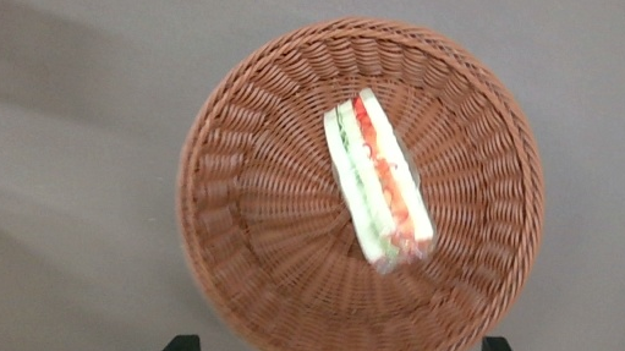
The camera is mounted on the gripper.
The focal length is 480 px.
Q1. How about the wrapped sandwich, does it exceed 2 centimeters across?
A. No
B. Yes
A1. B

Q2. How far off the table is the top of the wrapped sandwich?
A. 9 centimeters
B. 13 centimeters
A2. B

